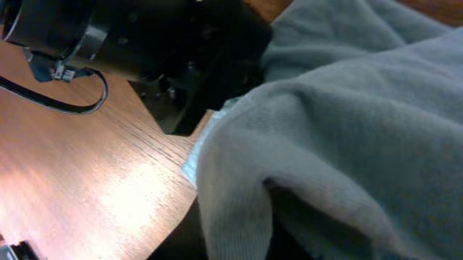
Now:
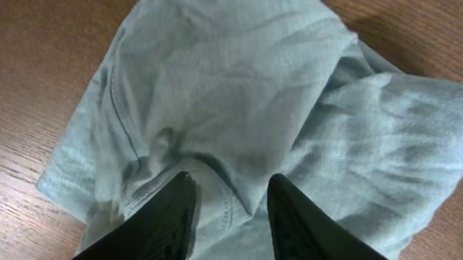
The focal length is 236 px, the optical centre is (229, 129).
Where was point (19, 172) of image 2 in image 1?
[172, 157]
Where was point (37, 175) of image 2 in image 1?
[183, 161]
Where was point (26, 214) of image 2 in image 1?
[173, 187]
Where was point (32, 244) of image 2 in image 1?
[175, 209]
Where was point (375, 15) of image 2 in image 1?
out of view
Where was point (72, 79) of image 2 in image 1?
hidden
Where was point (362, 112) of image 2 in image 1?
out of view
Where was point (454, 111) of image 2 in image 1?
out of view
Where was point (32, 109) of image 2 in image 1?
hidden
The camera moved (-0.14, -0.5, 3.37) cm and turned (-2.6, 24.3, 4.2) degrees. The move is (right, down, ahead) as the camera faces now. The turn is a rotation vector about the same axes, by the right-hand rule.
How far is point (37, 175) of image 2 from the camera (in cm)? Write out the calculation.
In image 1: (183, 161)
Lens distortion: small
Without the rotation = (183, 161) rotated by (2.6, -24.3, -4.2) degrees = (65, 163)
Disparity in x = 65 − 37 = 28 px
Pixels from centre = 65 − 229 = -164 px
Depth = (focal length × move right − pixels from centre × move ahead) ÷ disparity = (236 × (-0.14) − (-164) × 3.37) ÷ 28 = (-33.04 − (-552.68)) ÷ 28 = 519.64 ÷ 28 = 18.6 cm
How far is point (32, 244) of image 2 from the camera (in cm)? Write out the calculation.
In image 1: (175, 209)
Lens distortion: small
Without the rotation = (175, 209) rotated by (2.6, -24.3, -4.2) degrees = (60, 221)
Disparity in x = 60 − 32 = 28 px
Pixels from centre = 60 − 229 = -169 px
Depth = (focal length × move right − pixels from centre × move ahead) ÷ disparity = (236 × (-0.14) − (-169) × 3.37) ÷ 28 = (-33.04 − (-569.53)) ÷ 28 = 536.49 ÷ 28 = 19.2 cm
